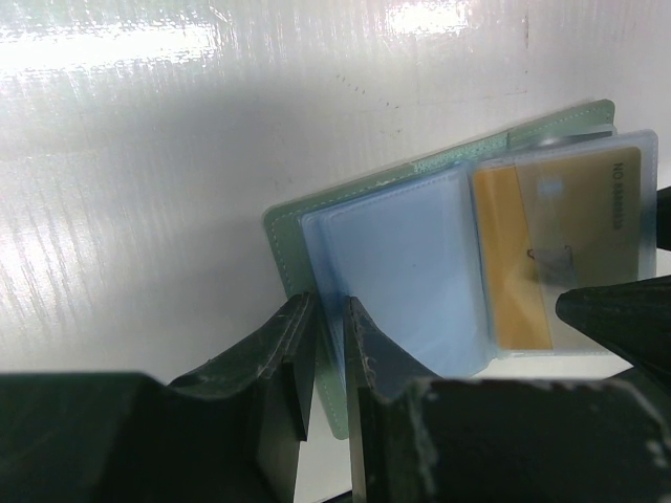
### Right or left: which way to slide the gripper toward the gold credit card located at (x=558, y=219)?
Right, as far as I can tell.

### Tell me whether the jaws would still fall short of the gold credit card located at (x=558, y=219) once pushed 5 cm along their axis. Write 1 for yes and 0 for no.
0

